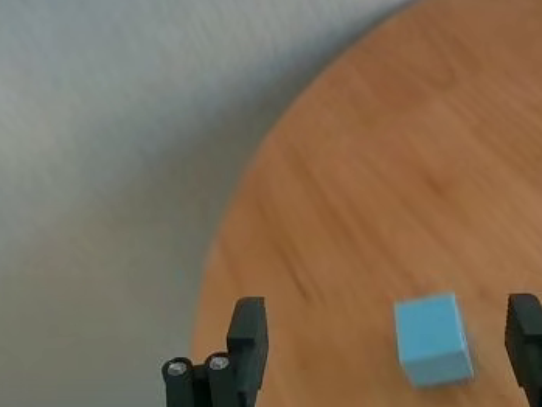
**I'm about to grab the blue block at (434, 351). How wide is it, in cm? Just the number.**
3.1

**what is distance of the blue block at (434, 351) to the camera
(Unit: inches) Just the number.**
10.9

